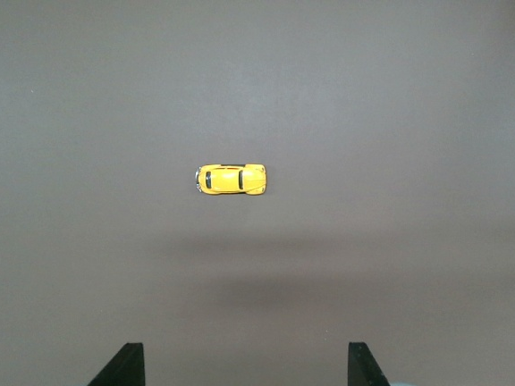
my fingertips and the yellow beetle car, less than 18 cm apart? (yes/no)
no
